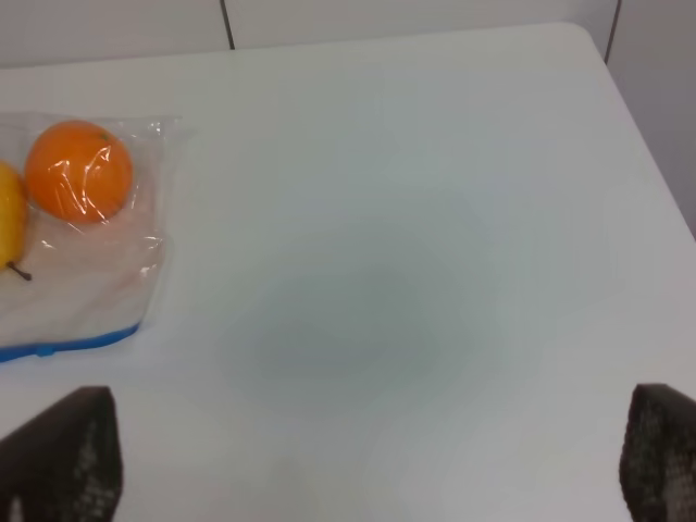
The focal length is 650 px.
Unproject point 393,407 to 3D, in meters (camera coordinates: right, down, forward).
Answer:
(0.029, 0.086, 0.398)

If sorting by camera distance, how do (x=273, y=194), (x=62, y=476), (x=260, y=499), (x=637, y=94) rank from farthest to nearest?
1. (x=637, y=94)
2. (x=273, y=194)
3. (x=260, y=499)
4. (x=62, y=476)

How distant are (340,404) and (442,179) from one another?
21.0cm

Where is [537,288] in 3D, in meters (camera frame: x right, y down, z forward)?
(0.131, 0.016, 0.447)

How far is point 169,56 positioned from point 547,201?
0.40 metres

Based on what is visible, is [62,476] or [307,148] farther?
[307,148]

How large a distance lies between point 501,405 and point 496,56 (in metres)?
0.37

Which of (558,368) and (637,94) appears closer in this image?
(558,368)

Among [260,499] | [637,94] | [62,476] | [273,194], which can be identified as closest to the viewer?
[62,476]

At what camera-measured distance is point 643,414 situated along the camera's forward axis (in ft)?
0.36

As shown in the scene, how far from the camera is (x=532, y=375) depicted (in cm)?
40.5

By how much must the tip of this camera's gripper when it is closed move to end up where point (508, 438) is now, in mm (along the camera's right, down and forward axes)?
(89, 69, 260)

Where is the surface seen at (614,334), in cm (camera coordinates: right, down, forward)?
(17.1, 4.4, 41.9)

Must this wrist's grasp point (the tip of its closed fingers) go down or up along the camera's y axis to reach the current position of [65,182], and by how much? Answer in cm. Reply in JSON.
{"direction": "up", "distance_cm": 9.0}

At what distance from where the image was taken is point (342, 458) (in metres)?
0.38

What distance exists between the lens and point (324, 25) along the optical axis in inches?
25.06

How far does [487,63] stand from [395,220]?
8.52 inches

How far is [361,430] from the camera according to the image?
39.0 centimetres

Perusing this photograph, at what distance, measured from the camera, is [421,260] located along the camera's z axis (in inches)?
18.50

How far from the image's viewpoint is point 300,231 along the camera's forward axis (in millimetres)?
497

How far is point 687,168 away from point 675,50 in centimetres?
17.2

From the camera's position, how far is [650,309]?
0.43 m

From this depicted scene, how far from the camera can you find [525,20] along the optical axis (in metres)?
0.64

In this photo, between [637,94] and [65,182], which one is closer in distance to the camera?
[65,182]

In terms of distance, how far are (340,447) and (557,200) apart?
252 mm

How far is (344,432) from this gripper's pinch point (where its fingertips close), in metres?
0.28

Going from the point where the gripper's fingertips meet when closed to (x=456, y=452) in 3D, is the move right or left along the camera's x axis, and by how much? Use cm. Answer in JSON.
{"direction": "right", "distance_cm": 5.8}
